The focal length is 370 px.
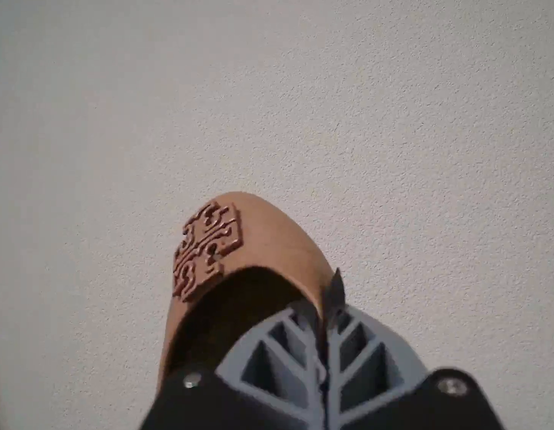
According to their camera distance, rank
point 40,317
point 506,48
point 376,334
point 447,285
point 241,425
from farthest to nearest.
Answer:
point 40,317
point 506,48
point 447,285
point 376,334
point 241,425

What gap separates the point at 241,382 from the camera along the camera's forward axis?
3.25 inches

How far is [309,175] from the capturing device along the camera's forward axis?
1.367 feet

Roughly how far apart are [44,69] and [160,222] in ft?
1.20

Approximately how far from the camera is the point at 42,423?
1.386 feet

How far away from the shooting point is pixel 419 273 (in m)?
0.36

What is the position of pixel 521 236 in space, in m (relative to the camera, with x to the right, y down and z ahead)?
(0.245, 0.022, 0.340)

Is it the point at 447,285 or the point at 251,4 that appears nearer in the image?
the point at 447,285

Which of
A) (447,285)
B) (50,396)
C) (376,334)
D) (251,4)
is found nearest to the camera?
(376,334)

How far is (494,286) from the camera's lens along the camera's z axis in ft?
1.10

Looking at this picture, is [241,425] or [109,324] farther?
[109,324]

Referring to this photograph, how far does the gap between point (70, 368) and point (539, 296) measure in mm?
522

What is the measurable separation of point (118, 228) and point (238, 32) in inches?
11.89

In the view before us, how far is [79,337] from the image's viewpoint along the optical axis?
0.44 metres

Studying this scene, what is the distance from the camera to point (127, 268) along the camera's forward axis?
0.44m

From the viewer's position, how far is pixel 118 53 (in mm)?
543

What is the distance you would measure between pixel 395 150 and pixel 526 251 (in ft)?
0.57

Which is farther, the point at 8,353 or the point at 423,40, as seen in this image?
the point at 8,353

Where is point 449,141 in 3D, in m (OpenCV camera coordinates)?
(0.188, -0.082, 0.385)

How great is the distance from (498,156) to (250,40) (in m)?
0.35

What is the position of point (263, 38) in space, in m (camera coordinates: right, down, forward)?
(-0.021, -0.236, 0.484)

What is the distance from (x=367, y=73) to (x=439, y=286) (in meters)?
0.26

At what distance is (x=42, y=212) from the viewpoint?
0.50 m
